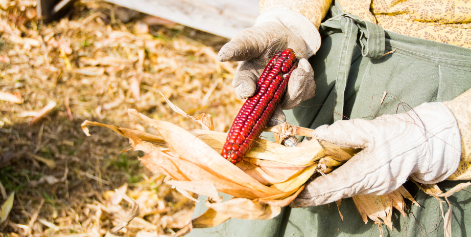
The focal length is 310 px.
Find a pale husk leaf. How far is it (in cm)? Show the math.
Pixel: (203, 154)
Opposite edges: (129, 109), (270, 194)
Size in pixels = √((270 - 129)² + (194 - 109)²) = 165 px
Physical size ≈ 21.2 cm
Depth = focal length · physical size / size in pixels = 310 · 21.2 / 165 = 39.8 cm
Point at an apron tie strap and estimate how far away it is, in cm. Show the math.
Pixel: (348, 46)
Opposite edges: (334, 121), (361, 19)
Size in pixels = √((361 - 334)² + (121 - 19)²) = 106 px
Physical size ≈ 15.7 cm
Depth = focal length · physical size / size in pixels = 310 · 15.7 / 106 = 45.9 cm
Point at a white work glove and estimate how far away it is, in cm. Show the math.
Pixel: (388, 153)
Opposite edges: (290, 205), (457, 128)
Size in pixels = √((457 - 290)² + (205 - 128)²) = 184 px
Physical size ≈ 23.0 cm
Depth = focal length · physical size / size in pixels = 310 · 23.0 / 184 = 38.8 cm
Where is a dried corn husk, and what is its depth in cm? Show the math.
Pixel: (248, 175)
Opposite edges: (87, 134), (414, 201)
Size in pixels = √((414 - 87)² + (201 - 134)²) = 334 px
Physical size ≈ 43.4 cm
Depth = focal length · physical size / size in pixels = 310 · 43.4 / 334 = 40.3 cm
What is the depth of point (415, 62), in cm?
44.6
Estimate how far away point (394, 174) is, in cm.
39.1
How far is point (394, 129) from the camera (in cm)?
38.9
